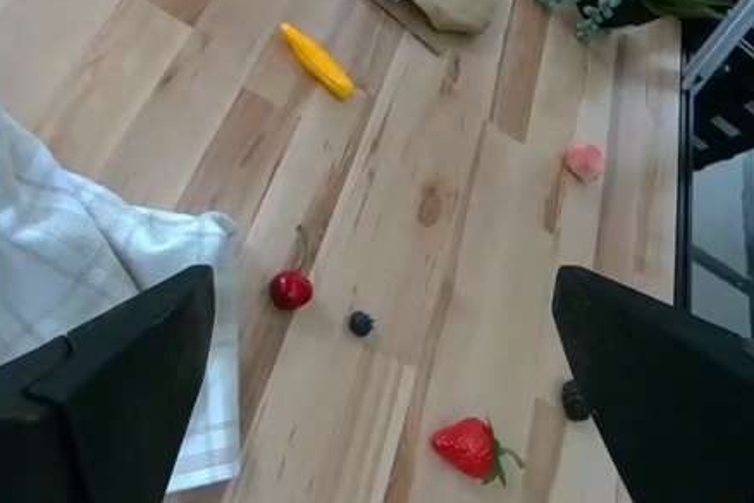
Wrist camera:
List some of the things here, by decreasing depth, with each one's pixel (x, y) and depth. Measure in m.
yellow toy banana: [322, 66], 0.379 m
blueberry: [360, 324], 0.333 m
red strawberry: [470, 445], 0.327 m
red cherry: [290, 290], 0.310 m

